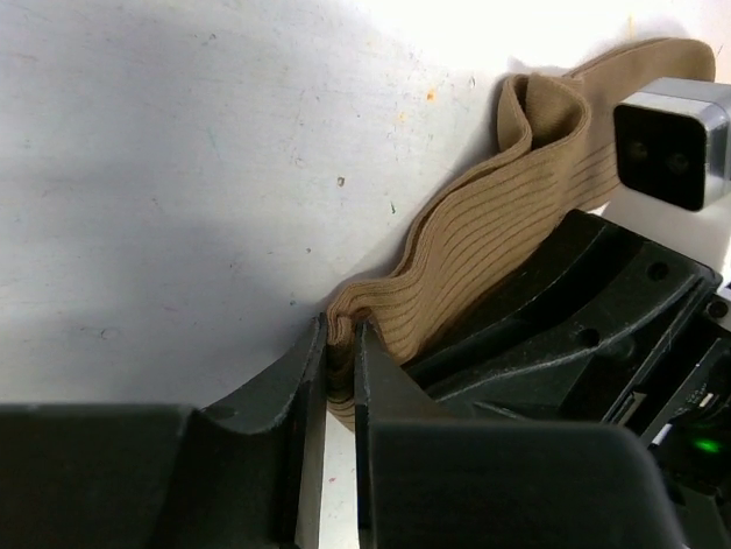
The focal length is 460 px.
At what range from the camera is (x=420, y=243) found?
16.2cm

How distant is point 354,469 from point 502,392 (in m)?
0.078

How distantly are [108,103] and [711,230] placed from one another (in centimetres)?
20.3

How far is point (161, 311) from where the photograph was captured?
0.115 meters

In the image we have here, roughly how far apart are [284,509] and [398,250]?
0.109 meters

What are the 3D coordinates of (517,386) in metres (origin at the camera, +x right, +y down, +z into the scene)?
(0.055, 0.040, 0.164)

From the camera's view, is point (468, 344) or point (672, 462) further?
point (672, 462)

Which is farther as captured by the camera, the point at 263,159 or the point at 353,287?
the point at 353,287

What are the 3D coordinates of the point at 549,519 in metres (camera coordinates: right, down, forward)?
(0.012, 0.016, 0.029)

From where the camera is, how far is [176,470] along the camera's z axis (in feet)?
0.126

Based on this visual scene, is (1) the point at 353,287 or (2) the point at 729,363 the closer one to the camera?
(1) the point at 353,287

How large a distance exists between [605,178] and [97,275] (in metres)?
0.216

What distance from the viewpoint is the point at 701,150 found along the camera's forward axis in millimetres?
162

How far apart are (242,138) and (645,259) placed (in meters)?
0.143

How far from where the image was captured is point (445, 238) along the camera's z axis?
0.171 meters

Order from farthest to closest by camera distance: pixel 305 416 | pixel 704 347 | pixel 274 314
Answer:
pixel 704 347, pixel 274 314, pixel 305 416

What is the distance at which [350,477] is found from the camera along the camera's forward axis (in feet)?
0.658

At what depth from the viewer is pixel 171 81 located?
0.098 metres

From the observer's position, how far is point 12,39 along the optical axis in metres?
0.079

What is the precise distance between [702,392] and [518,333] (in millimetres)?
93

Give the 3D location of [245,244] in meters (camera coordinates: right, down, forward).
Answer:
(-0.033, -0.008, 0.124)

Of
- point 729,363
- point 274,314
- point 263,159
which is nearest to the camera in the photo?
point 263,159

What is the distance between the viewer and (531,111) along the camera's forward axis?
178 mm
